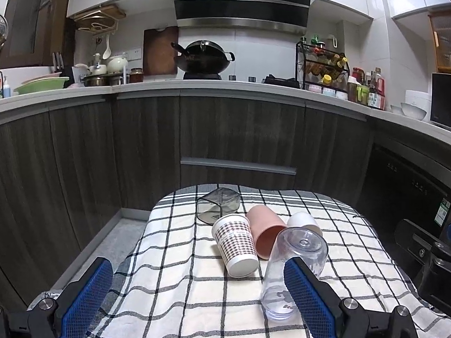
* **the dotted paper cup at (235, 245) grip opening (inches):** 2.3
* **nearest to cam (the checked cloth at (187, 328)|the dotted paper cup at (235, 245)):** checked cloth
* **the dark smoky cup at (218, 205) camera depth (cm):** 50.4
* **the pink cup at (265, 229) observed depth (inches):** 13.6
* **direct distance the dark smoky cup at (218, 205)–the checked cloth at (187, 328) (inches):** 12.2
